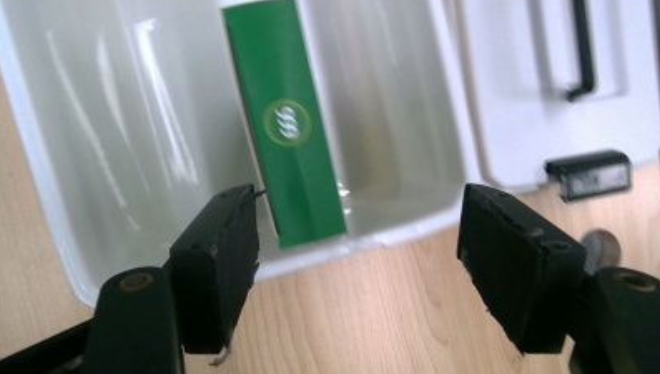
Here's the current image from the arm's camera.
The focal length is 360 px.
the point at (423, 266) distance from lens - 297mm
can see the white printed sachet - 0
